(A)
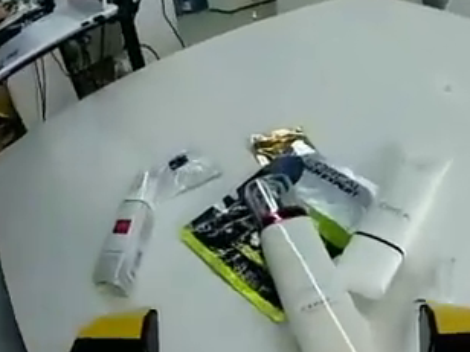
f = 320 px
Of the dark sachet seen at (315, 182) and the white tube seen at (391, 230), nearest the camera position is the white tube.
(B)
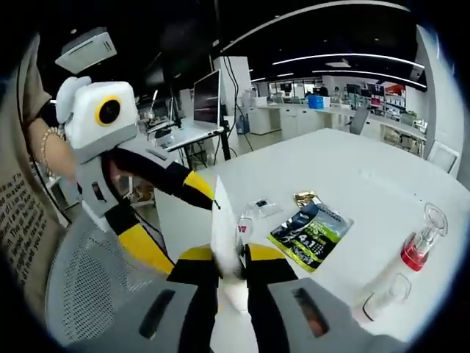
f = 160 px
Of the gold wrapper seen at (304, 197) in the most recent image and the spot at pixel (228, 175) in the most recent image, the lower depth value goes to the gold wrapper seen at (304, 197) in the most recent image.
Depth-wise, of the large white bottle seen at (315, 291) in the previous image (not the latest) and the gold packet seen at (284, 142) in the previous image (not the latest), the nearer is the large white bottle.
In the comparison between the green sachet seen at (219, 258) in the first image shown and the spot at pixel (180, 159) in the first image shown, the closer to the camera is the green sachet seen at (219, 258) in the first image shown.
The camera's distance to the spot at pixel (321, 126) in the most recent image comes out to 2308 millimeters.
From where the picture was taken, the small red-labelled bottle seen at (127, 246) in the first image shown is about 244 millimeters away.
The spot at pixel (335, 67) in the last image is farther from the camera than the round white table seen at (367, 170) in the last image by 3008 millimeters.
